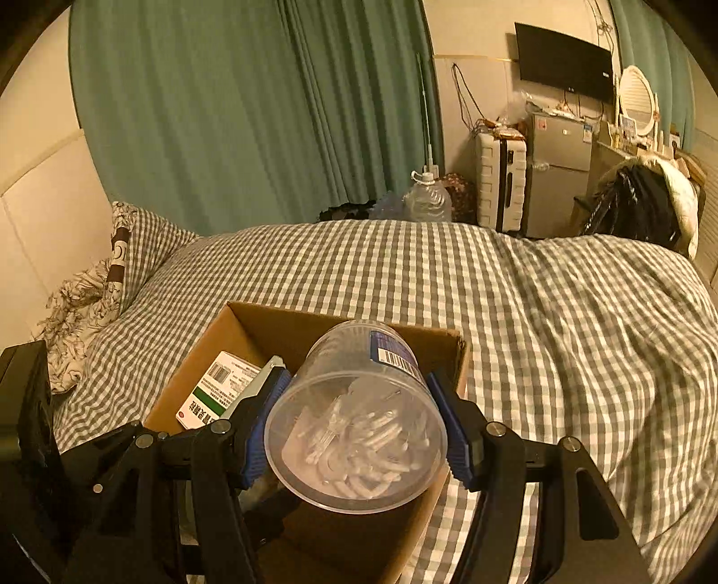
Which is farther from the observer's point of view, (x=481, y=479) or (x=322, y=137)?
(x=322, y=137)

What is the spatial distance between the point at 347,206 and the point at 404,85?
1.062 m

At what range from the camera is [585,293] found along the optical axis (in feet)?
0.897

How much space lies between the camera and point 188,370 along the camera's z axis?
8.24 inches

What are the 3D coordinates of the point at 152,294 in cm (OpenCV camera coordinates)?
(-45.7, -1.5, 49.1)

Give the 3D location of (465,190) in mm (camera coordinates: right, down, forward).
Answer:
(663, -688, 1532)

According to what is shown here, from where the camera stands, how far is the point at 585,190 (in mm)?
1129

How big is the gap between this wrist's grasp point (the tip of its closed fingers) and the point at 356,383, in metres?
0.044

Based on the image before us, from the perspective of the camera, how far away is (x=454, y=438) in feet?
0.250

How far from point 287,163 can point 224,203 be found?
0.617m

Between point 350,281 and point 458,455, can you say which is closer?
point 458,455

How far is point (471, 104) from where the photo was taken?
136.1cm

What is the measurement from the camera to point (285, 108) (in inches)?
55.49

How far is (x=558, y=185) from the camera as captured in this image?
1181 mm

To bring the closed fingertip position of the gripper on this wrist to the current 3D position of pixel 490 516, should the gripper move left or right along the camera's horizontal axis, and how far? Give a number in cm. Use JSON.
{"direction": "right", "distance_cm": 2.8}

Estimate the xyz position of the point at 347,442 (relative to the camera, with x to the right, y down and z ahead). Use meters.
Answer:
(-0.004, 0.048, 0.085)

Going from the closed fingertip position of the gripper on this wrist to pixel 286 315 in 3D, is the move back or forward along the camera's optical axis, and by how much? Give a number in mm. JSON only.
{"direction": "forward", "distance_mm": 89}

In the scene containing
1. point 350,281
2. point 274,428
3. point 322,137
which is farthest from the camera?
point 322,137

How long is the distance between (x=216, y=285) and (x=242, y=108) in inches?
46.04

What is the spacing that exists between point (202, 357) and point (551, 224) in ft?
5.928

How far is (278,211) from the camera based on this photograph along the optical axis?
147.5 centimetres

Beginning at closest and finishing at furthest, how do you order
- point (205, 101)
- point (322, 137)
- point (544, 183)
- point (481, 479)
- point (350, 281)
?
point (481, 479)
point (350, 281)
point (205, 101)
point (544, 183)
point (322, 137)

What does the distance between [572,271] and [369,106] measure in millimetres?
1868

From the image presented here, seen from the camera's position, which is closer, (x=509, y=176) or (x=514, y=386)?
(x=514, y=386)

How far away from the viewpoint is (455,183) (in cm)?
153.6

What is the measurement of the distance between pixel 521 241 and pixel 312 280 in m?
0.347

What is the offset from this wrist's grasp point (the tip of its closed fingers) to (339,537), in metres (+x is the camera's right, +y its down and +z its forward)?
(-0.017, 0.155, 0.035)
